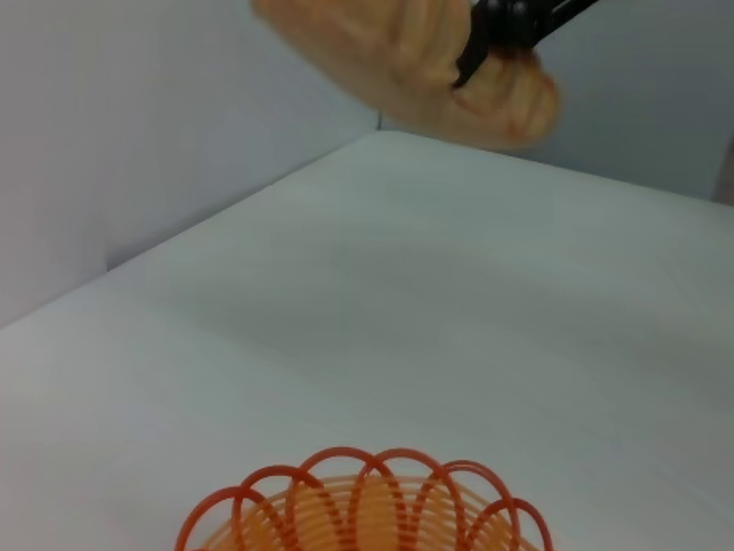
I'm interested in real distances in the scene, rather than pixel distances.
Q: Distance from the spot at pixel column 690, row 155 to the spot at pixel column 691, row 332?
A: 30 cm
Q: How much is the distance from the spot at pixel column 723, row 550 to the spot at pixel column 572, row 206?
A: 39 cm
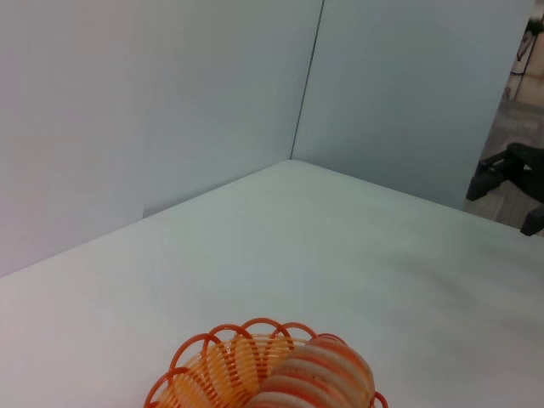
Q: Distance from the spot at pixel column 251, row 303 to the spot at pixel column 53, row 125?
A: 23 cm
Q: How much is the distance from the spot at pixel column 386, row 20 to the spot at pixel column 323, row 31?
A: 10 cm
